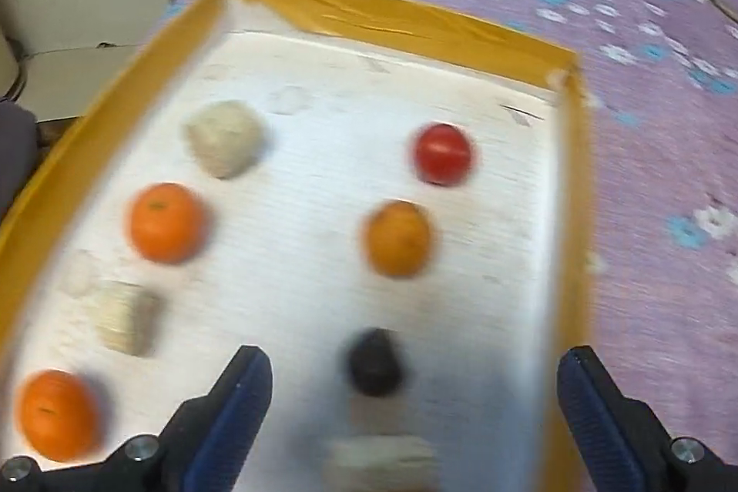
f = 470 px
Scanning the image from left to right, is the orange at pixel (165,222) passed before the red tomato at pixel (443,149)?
yes
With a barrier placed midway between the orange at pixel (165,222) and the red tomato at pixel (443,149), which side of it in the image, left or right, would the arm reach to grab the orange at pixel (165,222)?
left
